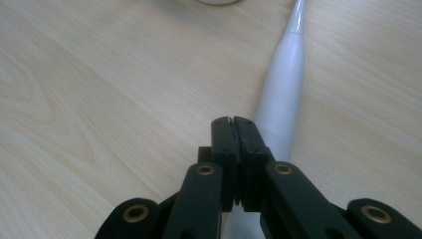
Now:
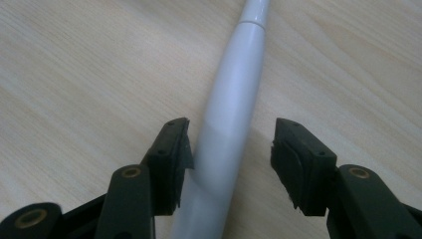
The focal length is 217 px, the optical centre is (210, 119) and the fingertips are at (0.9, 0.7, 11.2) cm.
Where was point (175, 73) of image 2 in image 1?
[235, 70]
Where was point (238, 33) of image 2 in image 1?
[283, 43]
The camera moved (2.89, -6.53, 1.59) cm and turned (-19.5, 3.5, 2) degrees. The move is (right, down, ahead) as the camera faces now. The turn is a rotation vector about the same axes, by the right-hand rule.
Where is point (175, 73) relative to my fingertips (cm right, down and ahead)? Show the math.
In image 1: (235, 70)
Lens distortion: small
Corrected for the turn = (235, 70) rotated by (19.5, -3.5, -2) degrees = (221, -18)
Parallax in y = -18 - 73 = -91 px
Pixels from centre = -18 - 119 = -137 px
Depth = (focal length * move down - pixels from centre * move ahead) / parallax = (217 * (-6.53) - (-137) * 1.59) / (-91) = (-1417.01 - (-217.83)) / (-91) = -1199.18 / (-91) = 13.2 cm
Right of the camera = (x - centre x) * depth / focal length = (175 - 210) * 13.2 / 217 = -2.1 cm
Down from the camera = (y - centre y) * depth / focal length = (73 - 119) * 13.2 / 217 = -2.8 cm
From the fingertips = (right, down, depth) - fingertips = (-2.1, -2.8, 13.2) - (0.9, 0.7, 11.2) = (-3.0, -3.5, 2.0) cm
Is that point where the fingertips would close? no
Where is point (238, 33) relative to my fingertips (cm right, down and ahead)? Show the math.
In image 1: (283, 43)
Lens distortion: small
Corrected for the turn = (283, 43) rotated by (19.5, -3.5, -2) degrees = (277, -56)
Parallax in y = -56 - 33 = -89 px
Pixels from centre = -56 - 119 = -175 px
Depth = (focal length * move down - pixels from centre * move ahead) / parallax = (217 * (-6.53) - (-175) * 1.59) / (-89) = (-1417.01 - (-278.25)) / (-89) = -1138.76 / (-89) = 12.8 cm
Right of the camera = (x - centre x) * depth / focal length = (238 - 210) * 12.8 / 217 = 1.7 cm
Down from the camera = (y - centre y) * depth / focal length = (33 - 119) * 12.8 / 217 = -5.1 cm
From the fingertips = (right, down, depth) - fingertips = (1.7, -5.1, 12.8) - (0.9, 0.7, 11.2) = (0.8, -5.8, 1.6) cm
Is that point where the fingertips would close? no
